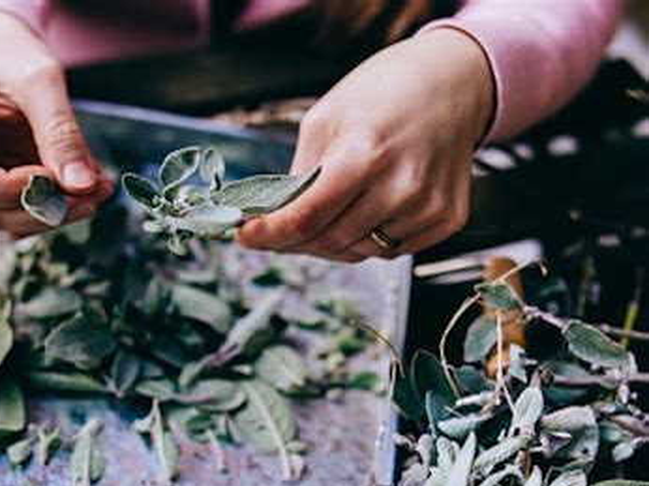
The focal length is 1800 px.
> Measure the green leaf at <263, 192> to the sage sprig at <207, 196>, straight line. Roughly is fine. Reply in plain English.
About 27 millimeters.
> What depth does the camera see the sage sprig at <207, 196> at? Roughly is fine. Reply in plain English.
Its depth is about 816 millimeters.
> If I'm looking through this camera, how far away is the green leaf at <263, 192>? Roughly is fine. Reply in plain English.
About 806 millimeters from the camera.
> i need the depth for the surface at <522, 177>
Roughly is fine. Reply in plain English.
It's roughly 1057 millimeters from the lens.
